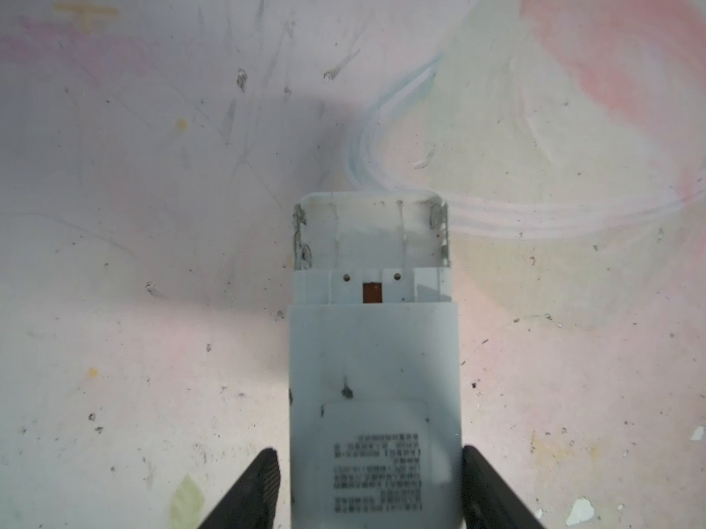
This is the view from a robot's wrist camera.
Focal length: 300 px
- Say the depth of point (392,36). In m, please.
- 0.158 m
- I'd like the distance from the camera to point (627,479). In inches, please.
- 7.2 in
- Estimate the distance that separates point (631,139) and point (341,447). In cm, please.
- 22.8 cm
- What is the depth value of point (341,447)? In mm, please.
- 76 mm
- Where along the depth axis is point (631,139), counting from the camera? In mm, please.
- 176 mm
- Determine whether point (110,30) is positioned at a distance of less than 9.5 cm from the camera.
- no
